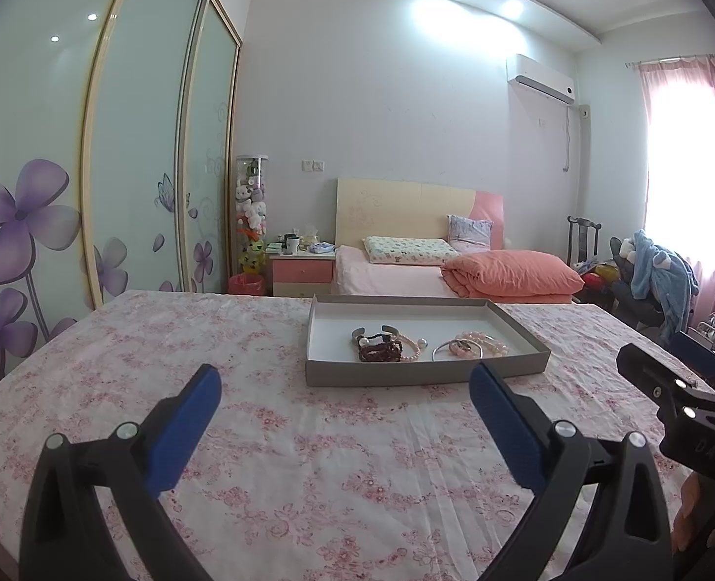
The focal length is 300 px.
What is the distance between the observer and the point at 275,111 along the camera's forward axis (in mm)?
2015

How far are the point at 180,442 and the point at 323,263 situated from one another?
204.4 cm

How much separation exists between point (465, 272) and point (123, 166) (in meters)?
1.64

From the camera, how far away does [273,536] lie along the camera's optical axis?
14.7 cm

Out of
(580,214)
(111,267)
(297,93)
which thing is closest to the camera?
(111,267)

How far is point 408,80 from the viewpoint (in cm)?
203.1

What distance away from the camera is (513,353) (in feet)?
1.32

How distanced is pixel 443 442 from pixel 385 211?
86.54 inches

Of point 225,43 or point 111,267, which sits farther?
point 225,43

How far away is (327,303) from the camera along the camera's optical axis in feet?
1.64

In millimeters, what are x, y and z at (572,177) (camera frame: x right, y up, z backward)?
(2317, 1185, -2455)

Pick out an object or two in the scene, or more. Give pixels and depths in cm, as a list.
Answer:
- shallow grey tray (426, 374): 32.5 cm
- pink-flowered tabletop (299, 435): 24.8 cm

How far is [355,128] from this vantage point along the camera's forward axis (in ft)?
7.01

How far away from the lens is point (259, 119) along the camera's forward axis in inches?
79.47

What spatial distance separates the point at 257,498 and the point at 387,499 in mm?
97

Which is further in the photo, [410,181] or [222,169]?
[410,181]

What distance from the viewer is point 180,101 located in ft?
3.84

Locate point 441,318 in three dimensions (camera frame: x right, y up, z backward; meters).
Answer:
(0.146, -0.048, -0.511)
